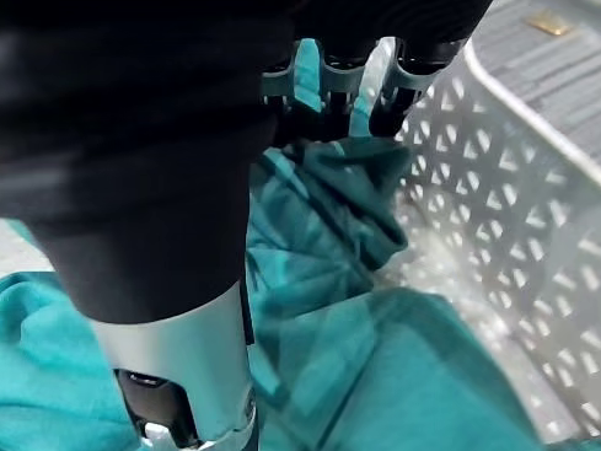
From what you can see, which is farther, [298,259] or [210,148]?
[298,259]

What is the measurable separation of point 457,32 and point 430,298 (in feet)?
0.369

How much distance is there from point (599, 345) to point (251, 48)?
152 millimetres

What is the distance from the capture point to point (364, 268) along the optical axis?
0.167 metres

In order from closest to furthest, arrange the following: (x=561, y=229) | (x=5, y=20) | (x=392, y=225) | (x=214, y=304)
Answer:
(x=5, y=20)
(x=214, y=304)
(x=561, y=229)
(x=392, y=225)

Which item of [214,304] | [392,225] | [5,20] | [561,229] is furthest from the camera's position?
[392,225]

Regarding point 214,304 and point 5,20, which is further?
point 214,304

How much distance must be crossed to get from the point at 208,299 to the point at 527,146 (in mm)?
121

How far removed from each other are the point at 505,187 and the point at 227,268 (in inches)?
4.85

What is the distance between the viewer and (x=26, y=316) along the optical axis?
159mm

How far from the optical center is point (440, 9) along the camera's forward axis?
0.085m

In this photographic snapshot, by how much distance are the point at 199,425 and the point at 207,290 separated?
3.3 centimetres

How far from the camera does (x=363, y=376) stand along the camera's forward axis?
0.146 metres

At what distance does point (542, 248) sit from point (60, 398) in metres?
0.184

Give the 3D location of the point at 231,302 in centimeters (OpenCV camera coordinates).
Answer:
(-1.3, 1.5, 7.0)

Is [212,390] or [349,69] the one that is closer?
[212,390]

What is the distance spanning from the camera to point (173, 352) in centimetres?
6.5

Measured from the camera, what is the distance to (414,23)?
8.9cm

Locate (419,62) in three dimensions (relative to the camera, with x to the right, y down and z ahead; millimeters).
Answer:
(37, -51, 116)

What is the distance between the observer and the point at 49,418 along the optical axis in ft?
0.422

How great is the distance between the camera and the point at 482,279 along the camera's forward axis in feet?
0.572

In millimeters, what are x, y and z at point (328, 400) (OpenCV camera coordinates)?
(10, 63, 136)

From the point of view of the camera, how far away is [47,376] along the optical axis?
139mm
